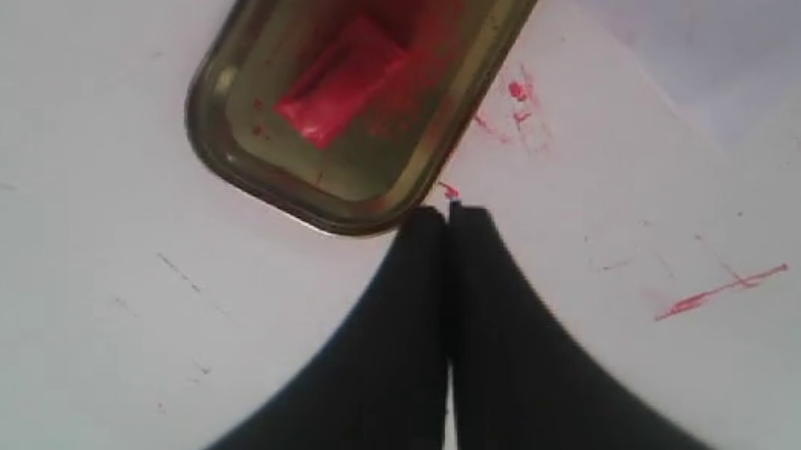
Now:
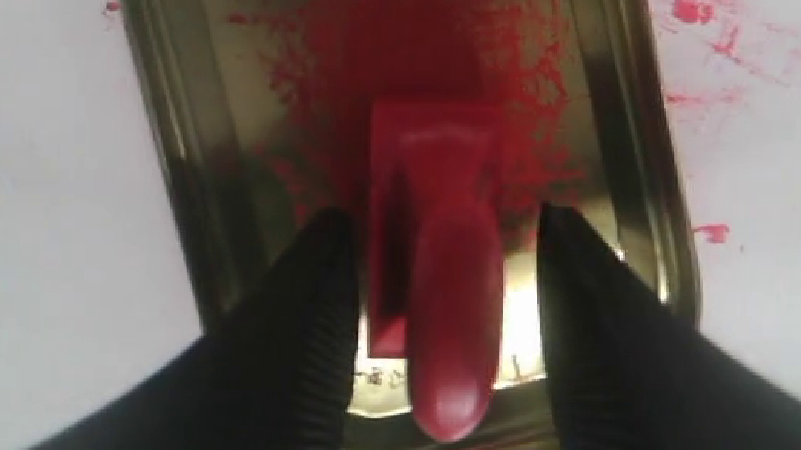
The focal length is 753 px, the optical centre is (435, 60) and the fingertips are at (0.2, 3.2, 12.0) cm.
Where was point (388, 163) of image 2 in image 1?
[348, 40]
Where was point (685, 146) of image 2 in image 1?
[467, 144]
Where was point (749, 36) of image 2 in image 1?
[532, 122]
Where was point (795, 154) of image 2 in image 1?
[510, 187]
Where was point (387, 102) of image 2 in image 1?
[366, 19]
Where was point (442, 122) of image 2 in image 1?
[382, 38]
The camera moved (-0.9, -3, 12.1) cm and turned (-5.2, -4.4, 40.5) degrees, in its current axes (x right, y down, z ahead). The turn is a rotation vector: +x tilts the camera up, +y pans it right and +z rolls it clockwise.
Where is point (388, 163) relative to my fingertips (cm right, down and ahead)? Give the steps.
Same point in image 1: (348, 40)
Lens distortion: small
Corrected for the turn = (348, 40) rotated by (5.2, 4.4, -40.5) degrees = (386, 19)
Parallax in y = 19 - 163 = -144 px
Pixels from centre = 19 - 60 = -41 px
Depth = (focal length * move down - pixels from centre * move ahead) / parallax = (753 * (-3) - (-41) * 12.1) / (-144) = (-2259 - (-496.1)) / (-144) = -1762.9 / (-144) = 12.2 cm
Right of the camera = (x - centre x) * depth / focal length = (388 - 435) * 12.2 / 753 = -0.8 cm
Down from the camera = (y - centre y) * depth / focal length = (163 - 60) * 12.2 / 753 = 1.7 cm
From the fingertips = (right, down, depth) - fingertips = (-0.8, 1.7, 12.2) - (0.2, 3.2, 12.0) = (-1.0, -1.5, 0.2) cm
Between the fingers? maybe
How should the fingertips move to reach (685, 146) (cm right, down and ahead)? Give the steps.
Same point in image 1: (467, 144)
Lens distortion: small
Corrected for the turn = (467, 144) rotated by (5.2, 4.4, -40.5) degrees = (544, 21)
Parallax in x = 544 - 685 = -141 px
Pixels from centre = 544 - 435 = 109 px
Depth = (focal length * move right - pixels from centre * move ahead) / parallax = (753 * (-0.9) - 109 * 12.1) / (-141) = (-677.7 - 1318.9) / (-141) = -1996.6 / (-141) = 14.2 cm
Right of the camera = (x - centre x) * depth / focal length = (685 - 435) * 14.2 / 753 = 4.7 cm
Down from the camera = (y - centre y) * depth / focal length = (146 - 60) * 14.2 / 753 = 1.6 cm
From the fingertips = (right, down, depth) - fingertips = (4.7, 1.6, 14.2) - (0.2, 3.2, 12.0) = (4.5, -1.6, 2.2) cm
Between the fingers? no
